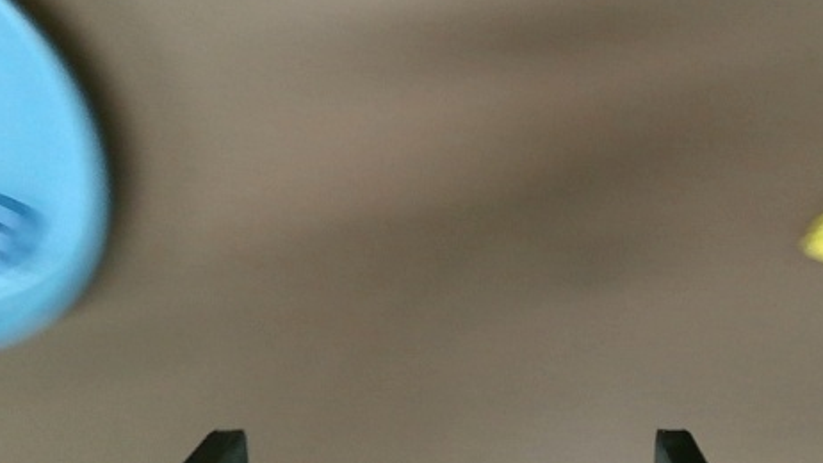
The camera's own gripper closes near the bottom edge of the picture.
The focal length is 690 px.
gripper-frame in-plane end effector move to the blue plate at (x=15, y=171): Left: 19.9 centimetres, up: 5.6 centimetres.
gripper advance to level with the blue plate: 13.8 centimetres.
